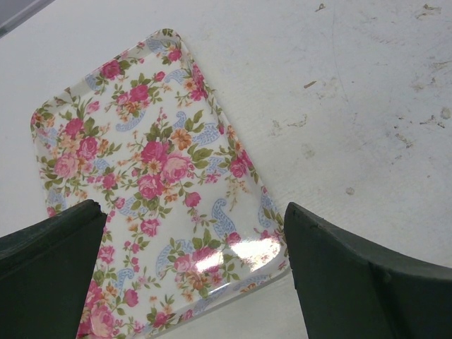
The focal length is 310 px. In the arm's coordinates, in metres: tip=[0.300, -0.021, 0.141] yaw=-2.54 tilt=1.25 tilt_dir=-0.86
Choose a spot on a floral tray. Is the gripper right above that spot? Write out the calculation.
Floral tray: pixel (141, 151)
Spot straight below the gripper: (241, 241)
Gap right in the image ≈ -0.104 m
Gap up in the image ≈ 0.097 m
Image right, in the arm's axes = (cos(yaw), sin(yaw)) = (cos(-2.54), sin(-2.54)) = (-0.824, -0.566)
Image up, in the arm's axes = (-sin(yaw), cos(yaw)) = (0.566, -0.824)
Move = gap right × image right + gap up × image up = -0.104 × (-0.824, -0.566) + 0.097 × (0.566, -0.824) = (0.141, -0.021) m
New position = tip + move = (0.300, -0.021) + (0.141, -0.021) = (0.441, -0.042) m
Distance to move = √(0.141² + (-0.021)²) = 0.143 m
Lined up (within 0.02 m)? 0.143 ≥ 0.02, so no
